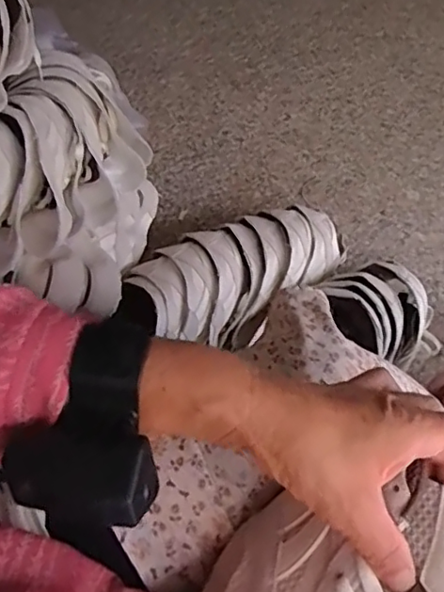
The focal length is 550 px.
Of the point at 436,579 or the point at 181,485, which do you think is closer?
the point at 436,579

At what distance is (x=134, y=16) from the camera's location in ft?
3.565

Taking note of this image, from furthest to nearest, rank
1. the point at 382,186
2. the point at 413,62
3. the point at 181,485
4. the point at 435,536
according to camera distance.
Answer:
the point at 413,62, the point at 382,186, the point at 181,485, the point at 435,536

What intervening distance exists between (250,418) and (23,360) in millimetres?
114

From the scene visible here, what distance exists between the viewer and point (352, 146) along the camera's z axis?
0.988 meters

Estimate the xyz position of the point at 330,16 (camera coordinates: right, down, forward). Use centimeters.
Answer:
(24.7, -63.1, 114.7)

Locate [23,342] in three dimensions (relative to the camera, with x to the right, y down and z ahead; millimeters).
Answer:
(-99, 21, 280)

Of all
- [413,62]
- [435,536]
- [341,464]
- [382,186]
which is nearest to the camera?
[341,464]

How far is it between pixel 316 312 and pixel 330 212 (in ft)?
1.723

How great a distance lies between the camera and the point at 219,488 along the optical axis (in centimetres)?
36.8

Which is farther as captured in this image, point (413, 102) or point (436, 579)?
point (413, 102)

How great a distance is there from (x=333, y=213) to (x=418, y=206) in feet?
0.496

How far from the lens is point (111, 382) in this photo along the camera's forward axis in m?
0.281

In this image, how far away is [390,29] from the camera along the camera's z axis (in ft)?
3.716

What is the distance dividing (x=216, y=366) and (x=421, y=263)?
2.272 feet

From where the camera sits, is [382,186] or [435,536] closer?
[435,536]

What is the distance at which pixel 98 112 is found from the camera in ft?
2.145

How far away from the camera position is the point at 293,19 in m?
1.132

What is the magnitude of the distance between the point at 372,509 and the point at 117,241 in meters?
0.492

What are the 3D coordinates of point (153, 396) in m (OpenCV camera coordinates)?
(-0.033, 0.047, 0.280)

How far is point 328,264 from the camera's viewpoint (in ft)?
2.603

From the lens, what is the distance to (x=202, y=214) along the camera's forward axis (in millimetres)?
919

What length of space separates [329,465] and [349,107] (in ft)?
2.944
